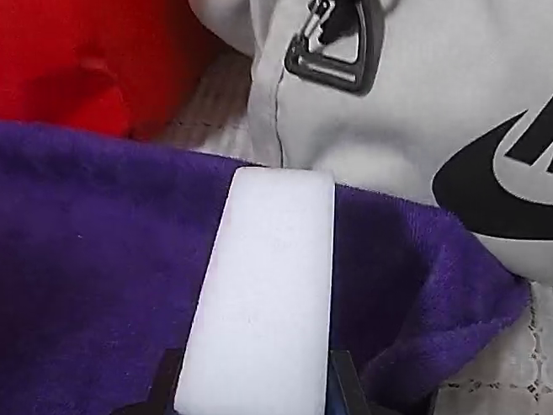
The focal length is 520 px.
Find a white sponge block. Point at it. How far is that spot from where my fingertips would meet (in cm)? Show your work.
Where the fingertips would meet: at (260, 376), depth ~ 12.9 cm
White sponge block: at (257, 350), depth ~ 10.4 cm
Forward = object depth - fingertip depth = 10.4 - 12.9 = -2.5 cm
Right of the fingertips ~ -0.1 cm
Down from the fingertips ~ -1.3 cm
Total distance = sqrt(forward**2 + right**2 + down**2) = sqrt((-2.5)**2 + (-0.1)**2 + (-1.3)**2) = 2.8 cm
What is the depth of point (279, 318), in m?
0.110
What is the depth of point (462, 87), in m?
0.147
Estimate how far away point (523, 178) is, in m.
0.151
